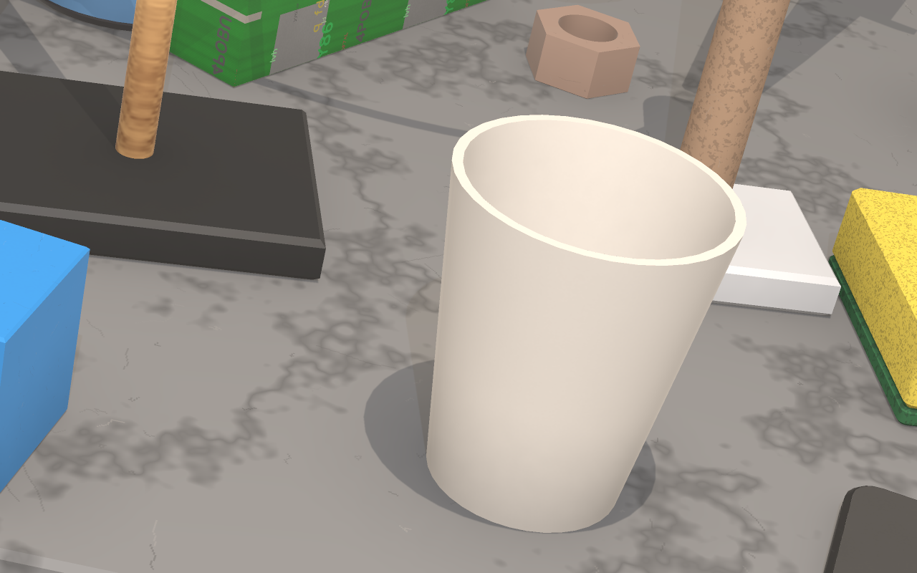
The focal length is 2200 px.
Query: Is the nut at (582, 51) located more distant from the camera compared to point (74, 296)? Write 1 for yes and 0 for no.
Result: 1
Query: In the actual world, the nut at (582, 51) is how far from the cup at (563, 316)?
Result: 0.309 meters.
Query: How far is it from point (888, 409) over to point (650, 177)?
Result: 0.140 meters.
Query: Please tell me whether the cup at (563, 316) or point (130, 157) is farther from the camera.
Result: Point (130, 157).
